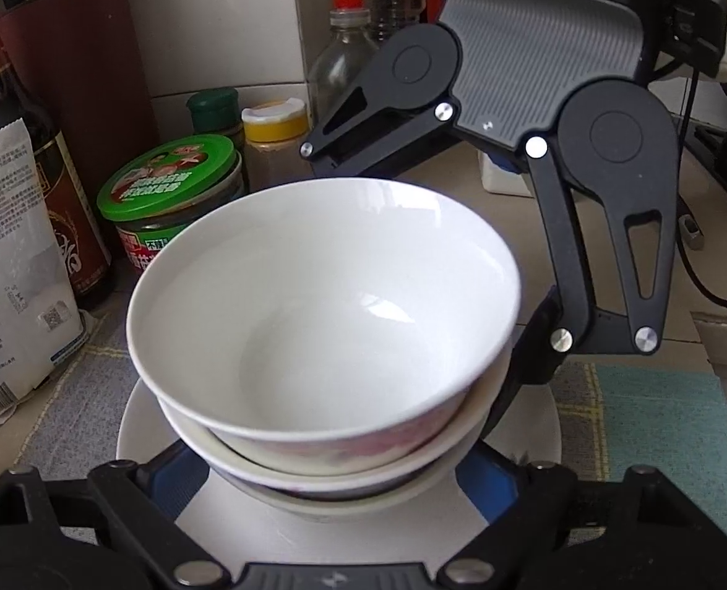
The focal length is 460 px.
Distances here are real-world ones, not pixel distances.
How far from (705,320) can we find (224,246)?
328 mm

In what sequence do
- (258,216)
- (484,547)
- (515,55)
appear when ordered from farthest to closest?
1. (258,216)
2. (515,55)
3. (484,547)

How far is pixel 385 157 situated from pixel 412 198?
20 millimetres

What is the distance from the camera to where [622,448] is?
7.92 inches

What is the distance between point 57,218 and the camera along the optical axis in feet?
0.815

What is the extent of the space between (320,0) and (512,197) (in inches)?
9.20

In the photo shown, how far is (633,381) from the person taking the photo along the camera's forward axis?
23.2 cm

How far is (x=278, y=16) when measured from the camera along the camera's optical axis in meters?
0.298

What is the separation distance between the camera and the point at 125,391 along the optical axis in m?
0.239

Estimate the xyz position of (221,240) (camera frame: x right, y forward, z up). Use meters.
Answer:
(-0.046, 0.145, 0.018)

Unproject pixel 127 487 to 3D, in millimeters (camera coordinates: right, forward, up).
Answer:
(-47, 77, -38)

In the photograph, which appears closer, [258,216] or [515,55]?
[515,55]

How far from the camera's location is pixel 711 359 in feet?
0.956

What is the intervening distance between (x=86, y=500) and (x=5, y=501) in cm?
1.8

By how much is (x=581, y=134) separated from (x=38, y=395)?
318 mm

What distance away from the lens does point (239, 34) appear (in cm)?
31.0

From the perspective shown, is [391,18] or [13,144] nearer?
[13,144]

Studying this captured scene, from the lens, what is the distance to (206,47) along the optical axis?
0.320m

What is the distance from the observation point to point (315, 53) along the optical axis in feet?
1.087

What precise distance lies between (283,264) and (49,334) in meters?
0.186

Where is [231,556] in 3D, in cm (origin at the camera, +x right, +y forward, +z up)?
(-5.4, 16.3, -10.8)

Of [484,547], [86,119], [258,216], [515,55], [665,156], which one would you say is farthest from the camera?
[86,119]

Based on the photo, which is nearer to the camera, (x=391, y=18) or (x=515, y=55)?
(x=515, y=55)
